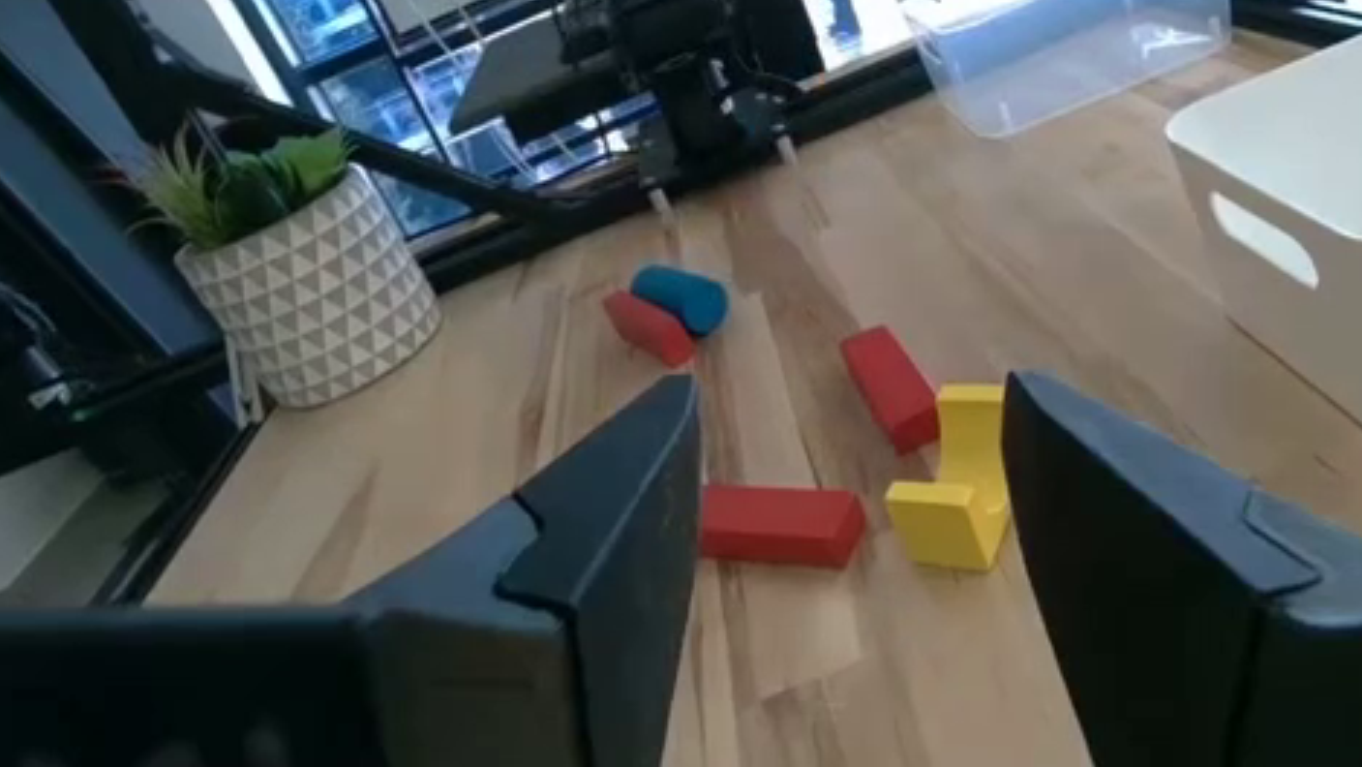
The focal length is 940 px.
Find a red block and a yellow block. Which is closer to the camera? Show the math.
Red block: pixel (765, 524), depth ≈ 34.7 cm
Yellow block: pixel (951, 512), depth ≈ 30.1 cm
Depths: 30.1 < 34.7
Answer: yellow block
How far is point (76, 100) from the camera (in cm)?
263.7
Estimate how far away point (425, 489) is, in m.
0.490
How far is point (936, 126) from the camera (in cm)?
68.2
